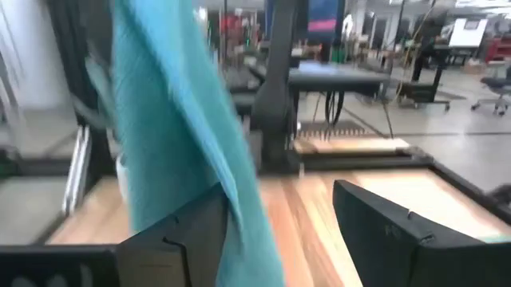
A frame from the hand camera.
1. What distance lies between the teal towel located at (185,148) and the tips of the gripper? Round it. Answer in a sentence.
The teal towel is 4 cm away.
